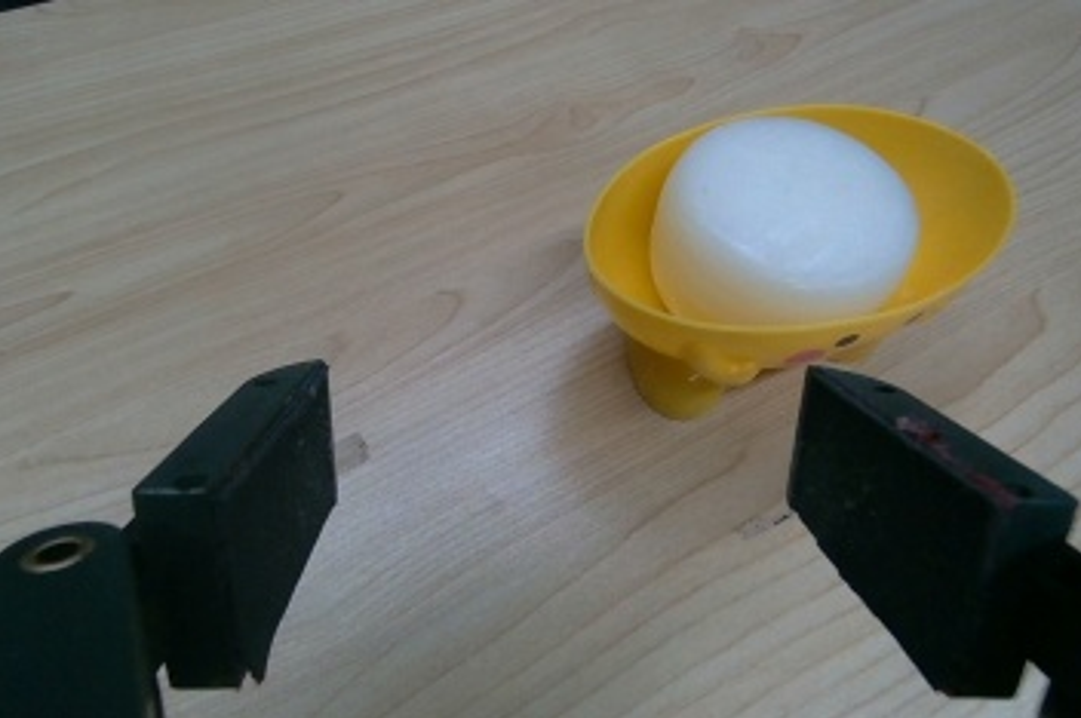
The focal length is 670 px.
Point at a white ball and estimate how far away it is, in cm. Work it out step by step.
Position in the image: (784, 228)
Opposite edges: (655, 220), (916, 220)
Apparent span = 916 - 655 = 261 px
Physical span ≈ 6.4 cm
Depth = focal length × physical span / apparent span = 670 × 6.4 / 261 = 16.4 cm
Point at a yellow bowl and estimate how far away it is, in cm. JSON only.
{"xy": [695, 360], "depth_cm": 17.0}
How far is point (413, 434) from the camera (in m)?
0.201
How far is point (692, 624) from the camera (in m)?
0.176
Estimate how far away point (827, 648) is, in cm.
17.4
